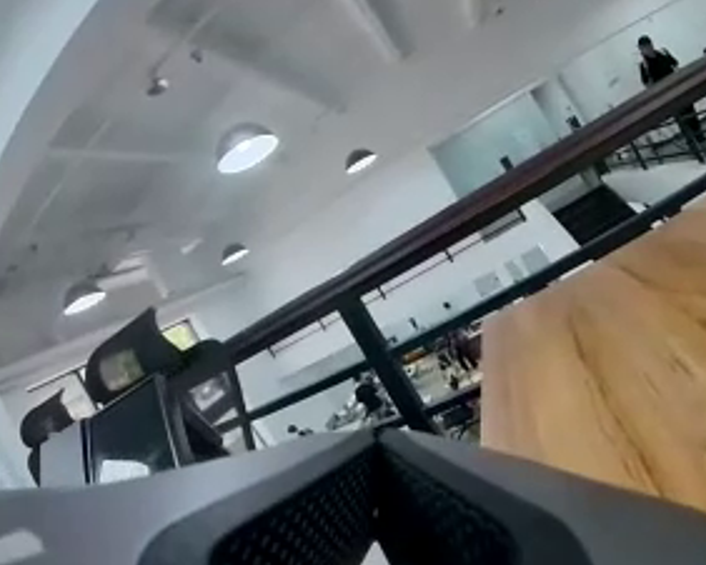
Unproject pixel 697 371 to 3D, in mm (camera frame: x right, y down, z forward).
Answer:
(332, 96, 286)

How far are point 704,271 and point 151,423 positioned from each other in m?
0.661

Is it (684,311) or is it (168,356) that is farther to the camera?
(168,356)

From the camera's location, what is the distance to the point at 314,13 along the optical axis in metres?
3.707

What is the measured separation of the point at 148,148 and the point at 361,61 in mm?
3312

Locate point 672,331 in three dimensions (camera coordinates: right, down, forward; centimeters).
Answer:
(37.5, 6.7, 36.4)

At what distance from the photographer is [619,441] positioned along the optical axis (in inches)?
11.52

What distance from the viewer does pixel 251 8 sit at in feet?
10.480

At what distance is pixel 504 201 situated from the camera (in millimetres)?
776

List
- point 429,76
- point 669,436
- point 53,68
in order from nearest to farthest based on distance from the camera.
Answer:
1. point 669,436
2. point 53,68
3. point 429,76

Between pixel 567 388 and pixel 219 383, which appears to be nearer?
pixel 567 388

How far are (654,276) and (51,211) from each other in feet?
17.421

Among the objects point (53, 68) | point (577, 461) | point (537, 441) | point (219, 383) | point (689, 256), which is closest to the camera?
point (577, 461)

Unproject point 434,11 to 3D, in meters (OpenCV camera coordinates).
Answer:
(1.151, -3.953, 4.627)

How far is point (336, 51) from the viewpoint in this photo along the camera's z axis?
462.4 cm

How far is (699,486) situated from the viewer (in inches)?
7.70

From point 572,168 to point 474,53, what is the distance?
609.7cm

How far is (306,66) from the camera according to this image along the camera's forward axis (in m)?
4.636

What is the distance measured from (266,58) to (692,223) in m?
4.691

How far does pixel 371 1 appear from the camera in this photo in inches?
154.28

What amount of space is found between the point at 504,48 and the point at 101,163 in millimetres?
6109

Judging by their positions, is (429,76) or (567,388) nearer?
(567,388)

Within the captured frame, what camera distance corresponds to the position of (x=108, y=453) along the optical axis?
0.249 metres
